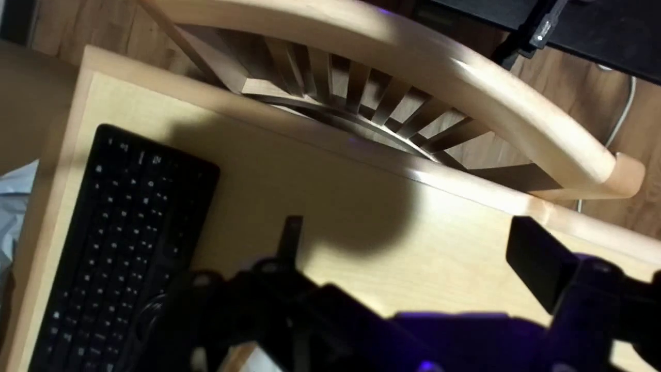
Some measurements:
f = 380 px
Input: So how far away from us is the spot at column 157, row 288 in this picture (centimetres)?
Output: 41.7 cm
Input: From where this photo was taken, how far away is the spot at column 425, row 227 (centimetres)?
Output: 41.6 cm
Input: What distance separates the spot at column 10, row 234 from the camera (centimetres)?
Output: 52.8 cm
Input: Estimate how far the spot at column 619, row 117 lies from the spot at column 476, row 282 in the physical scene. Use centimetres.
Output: 112.0 cm
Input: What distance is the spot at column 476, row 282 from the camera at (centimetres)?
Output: 42.1 cm
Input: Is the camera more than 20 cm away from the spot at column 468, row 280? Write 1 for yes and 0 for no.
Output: 1
